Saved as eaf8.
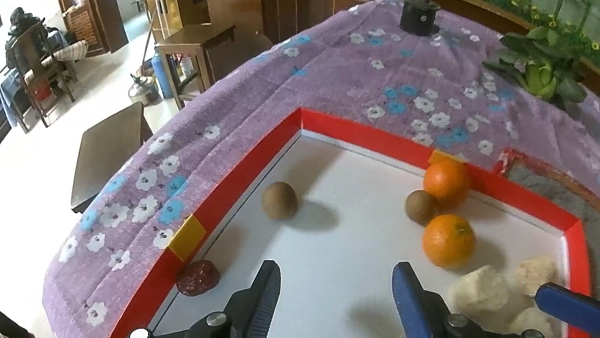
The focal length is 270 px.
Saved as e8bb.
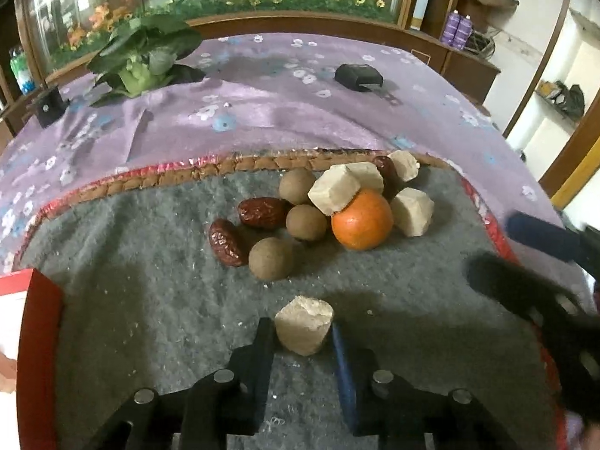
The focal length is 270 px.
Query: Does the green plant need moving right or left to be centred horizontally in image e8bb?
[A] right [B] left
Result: A
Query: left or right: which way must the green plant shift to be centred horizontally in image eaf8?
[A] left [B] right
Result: A
